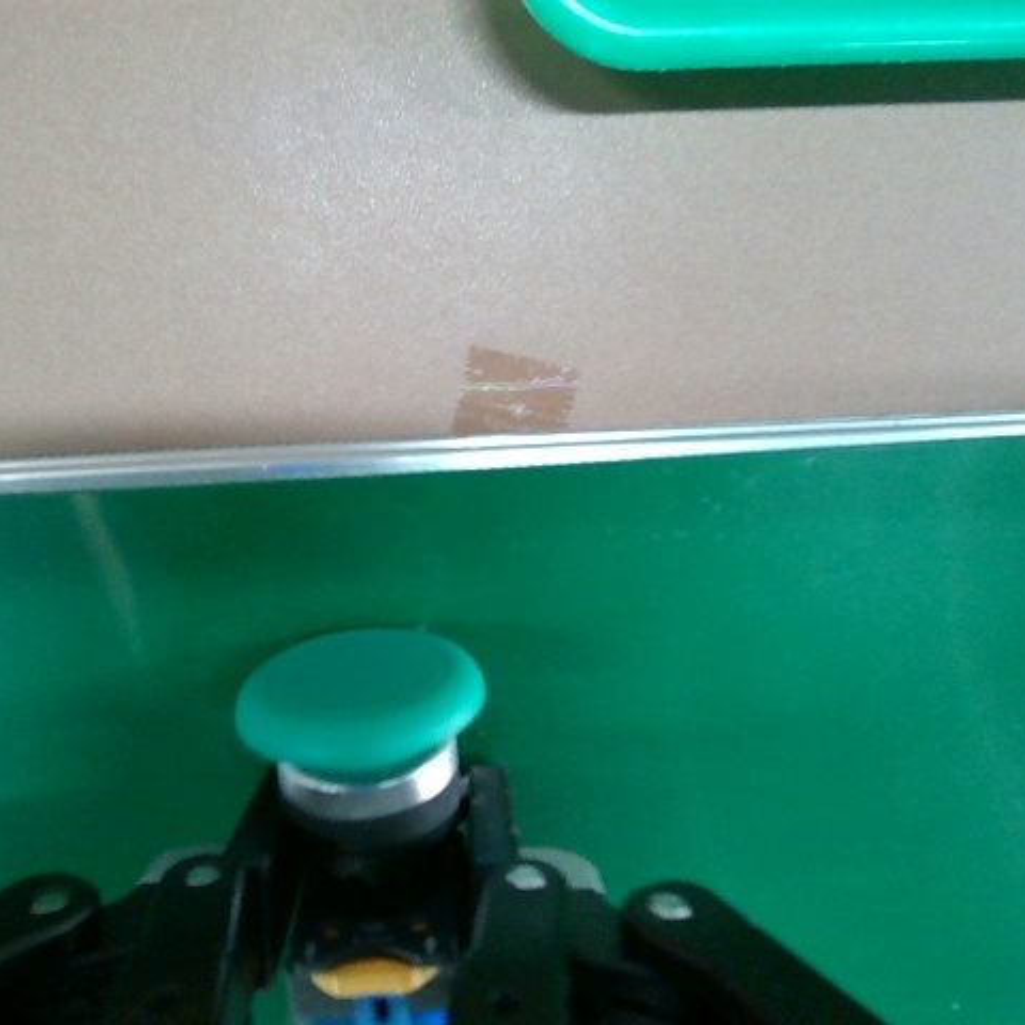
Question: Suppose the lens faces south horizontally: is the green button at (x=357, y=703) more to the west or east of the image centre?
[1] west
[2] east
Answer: 2

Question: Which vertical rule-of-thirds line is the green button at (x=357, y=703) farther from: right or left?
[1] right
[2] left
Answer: 1

